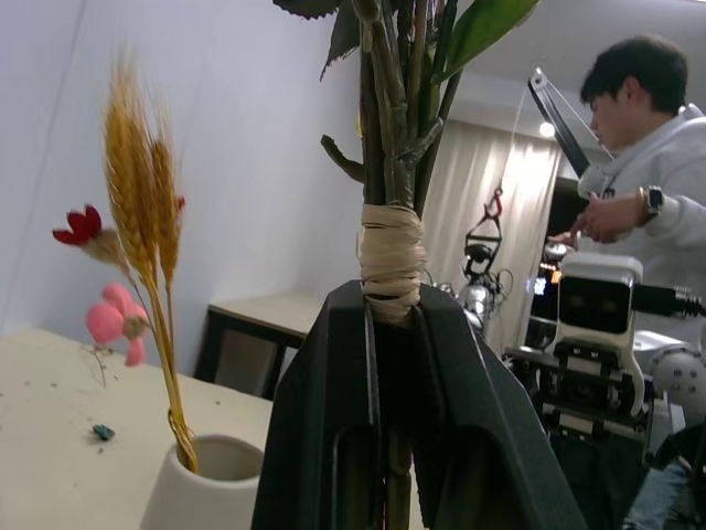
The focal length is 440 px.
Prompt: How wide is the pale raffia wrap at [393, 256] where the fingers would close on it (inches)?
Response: 0.4 inches.

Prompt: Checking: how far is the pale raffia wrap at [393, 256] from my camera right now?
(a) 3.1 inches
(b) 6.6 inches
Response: (a) 3.1 inches

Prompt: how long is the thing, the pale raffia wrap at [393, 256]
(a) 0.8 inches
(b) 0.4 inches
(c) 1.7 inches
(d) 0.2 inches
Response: (a) 0.8 inches

